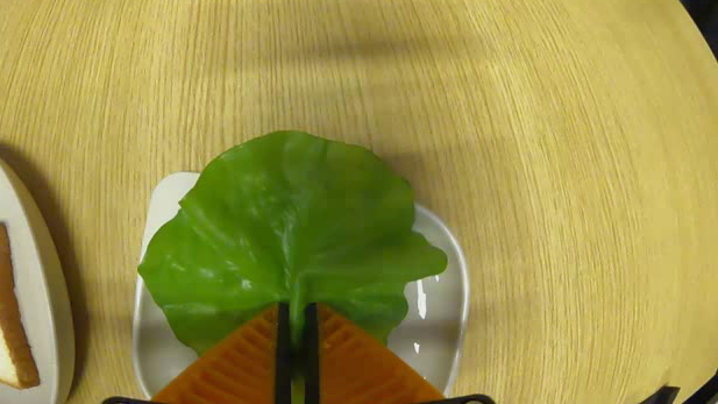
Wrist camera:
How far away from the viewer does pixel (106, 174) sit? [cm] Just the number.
16
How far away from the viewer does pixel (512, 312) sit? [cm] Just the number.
17
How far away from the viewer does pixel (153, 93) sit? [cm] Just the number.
17
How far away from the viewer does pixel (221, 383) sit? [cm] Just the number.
9
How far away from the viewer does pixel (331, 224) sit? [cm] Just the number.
14
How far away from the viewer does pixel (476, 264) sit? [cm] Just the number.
17
